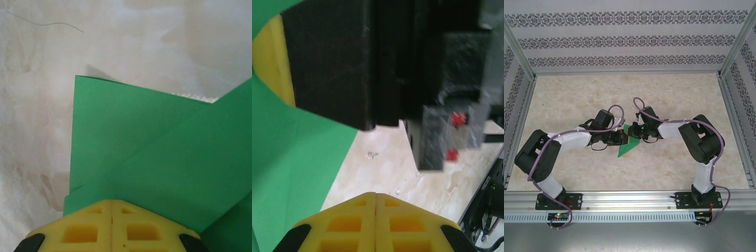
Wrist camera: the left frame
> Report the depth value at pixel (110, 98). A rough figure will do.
Around 9 cm.
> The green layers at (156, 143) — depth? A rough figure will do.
Around 7 cm.
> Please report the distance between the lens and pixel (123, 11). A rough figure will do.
Around 8 cm.
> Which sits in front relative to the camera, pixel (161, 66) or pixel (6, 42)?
Pixel (161, 66).
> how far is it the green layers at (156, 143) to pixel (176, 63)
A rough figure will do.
Around 3 cm.
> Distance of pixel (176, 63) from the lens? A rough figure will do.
Around 7 cm.
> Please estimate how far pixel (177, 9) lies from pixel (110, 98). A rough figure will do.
Around 4 cm.
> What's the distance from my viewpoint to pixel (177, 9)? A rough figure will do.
Around 7 cm.
